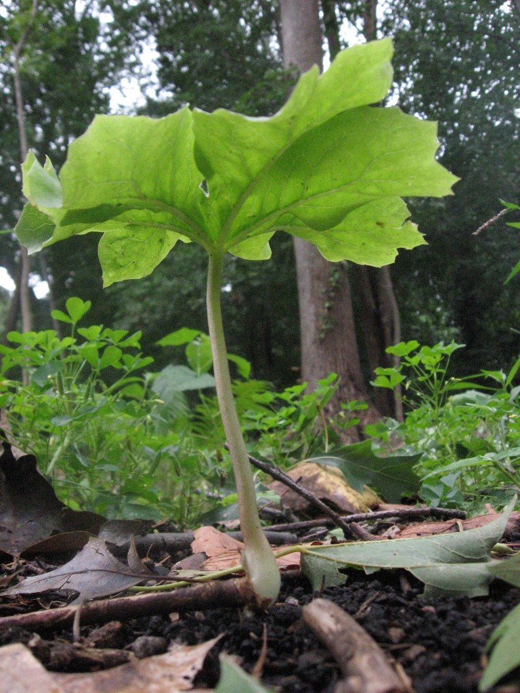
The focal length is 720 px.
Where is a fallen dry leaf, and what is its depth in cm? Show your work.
Location: (84, 574)
Edge pixels: (3, 593), (143, 577)
Size in the image = √((143 - 3)² + (593 - 577)²) = 141 px
Actual size ≈ 5.5 cm
Depth = focal length × actual size / size in the image = 720 × 5.5 / 141 = 28.1 cm
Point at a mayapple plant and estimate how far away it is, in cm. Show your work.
Location: (244, 201)
Edge pixels: (107, 280), (403, 114)
Size in the image = √((403 - 107)² + (280 - 114)²) = 339 px
Actual size ≈ 12.0 cm
Depth = focal length × actual size / size in the image = 720 × 12.0 / 339 = 25.5 cm
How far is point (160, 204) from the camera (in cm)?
26.0
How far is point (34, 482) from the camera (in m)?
0.364
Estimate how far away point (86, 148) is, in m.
0.235
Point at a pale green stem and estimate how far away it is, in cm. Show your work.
Location: (240, 459)
Edge pixels: (209, 256), (265, 603)
Size in the image = √((265 - 209)² + (603 - 256)²) = 351 px
Actual size ≈ 12.5 cm
Depth = focal length × actual size / size in the image = 720 × 12.5 / 351 = 25.6 cm
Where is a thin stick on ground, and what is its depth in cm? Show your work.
Location: (374, 518)
Edge pixels: (269, 526), (462, 511)
Size in the image = √((462 - 269)² + (526 - 511)²) = 194 px
Actual size ≈ 9.7 cm
Depth = focal length × actual size / size in the image = 720 × 9.7 / 194 = 36.0 cm
